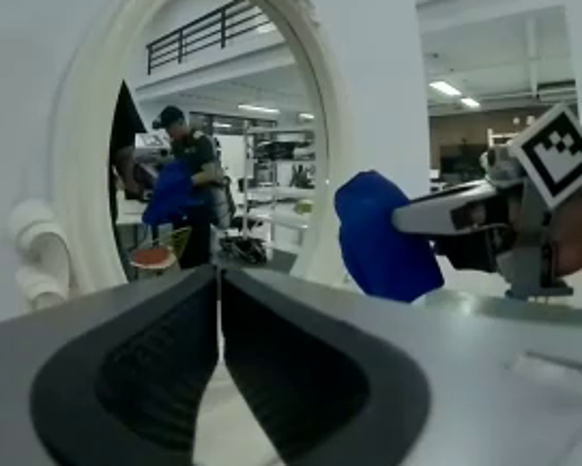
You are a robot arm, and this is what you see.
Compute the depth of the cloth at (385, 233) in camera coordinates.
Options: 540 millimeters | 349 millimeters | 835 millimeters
349 millimeters

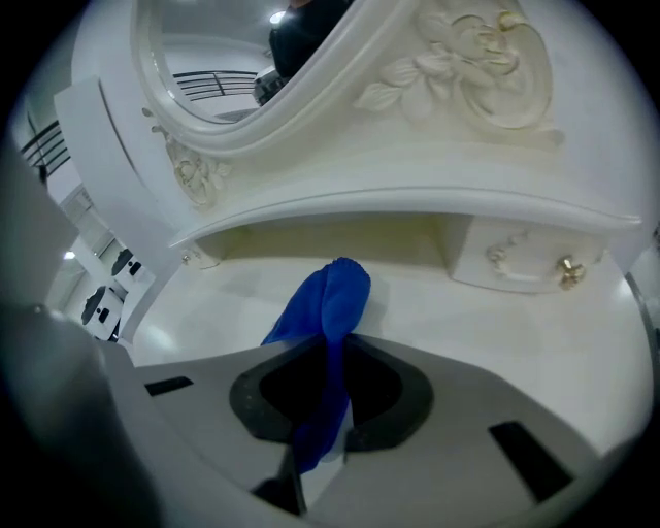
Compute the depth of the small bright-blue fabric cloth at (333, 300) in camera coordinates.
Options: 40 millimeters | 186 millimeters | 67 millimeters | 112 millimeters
112 millimeters

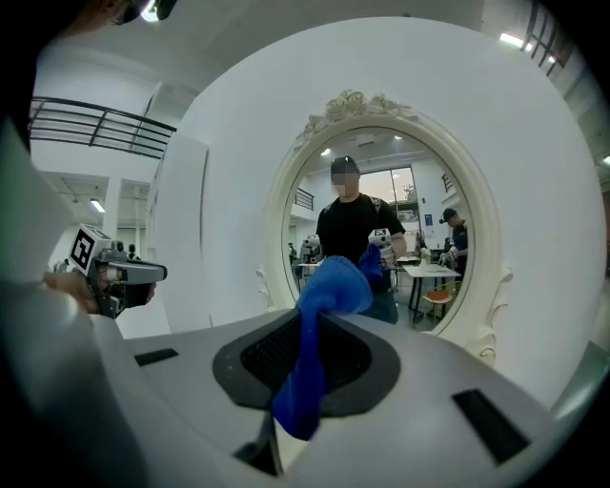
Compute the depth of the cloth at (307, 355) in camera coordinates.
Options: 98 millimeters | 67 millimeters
98 millimeters

